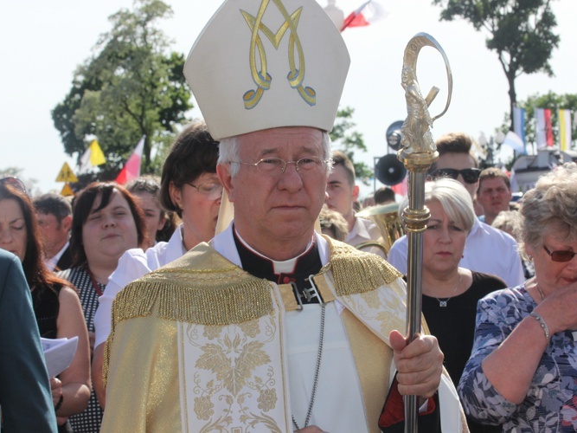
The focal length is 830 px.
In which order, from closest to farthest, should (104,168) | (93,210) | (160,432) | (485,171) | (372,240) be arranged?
(160,432)
(93,210)
(372,240)
(485,171)
(104,168)

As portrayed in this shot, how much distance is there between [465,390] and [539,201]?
0.88m

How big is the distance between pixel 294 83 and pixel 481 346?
4.42ft

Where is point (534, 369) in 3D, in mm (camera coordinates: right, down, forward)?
(957, 595, 3227)

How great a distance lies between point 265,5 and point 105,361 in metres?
1.44

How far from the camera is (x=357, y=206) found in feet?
33.9

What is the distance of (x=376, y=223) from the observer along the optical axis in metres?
6.88

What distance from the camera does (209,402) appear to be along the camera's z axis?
9.03ft

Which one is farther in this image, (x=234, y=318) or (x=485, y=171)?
(x=485, y=171)

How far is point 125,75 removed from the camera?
35.5 metres

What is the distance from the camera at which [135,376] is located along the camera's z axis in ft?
8.94

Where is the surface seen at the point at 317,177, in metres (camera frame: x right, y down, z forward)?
(0.10, -0.14, 2.91)

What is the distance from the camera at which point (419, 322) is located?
2.57 meters

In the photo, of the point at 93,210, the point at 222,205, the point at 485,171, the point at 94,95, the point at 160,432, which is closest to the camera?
the point at 160,432

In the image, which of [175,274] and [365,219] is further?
[365,219]

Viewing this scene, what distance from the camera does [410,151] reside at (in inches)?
97.4

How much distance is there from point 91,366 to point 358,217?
3129mm

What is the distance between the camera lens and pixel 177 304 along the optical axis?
2.86 meters

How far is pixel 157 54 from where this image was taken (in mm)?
36040

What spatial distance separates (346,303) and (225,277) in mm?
450

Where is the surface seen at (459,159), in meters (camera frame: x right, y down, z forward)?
(1.29, -0.43, 6.22)

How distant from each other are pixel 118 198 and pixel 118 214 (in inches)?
4.6
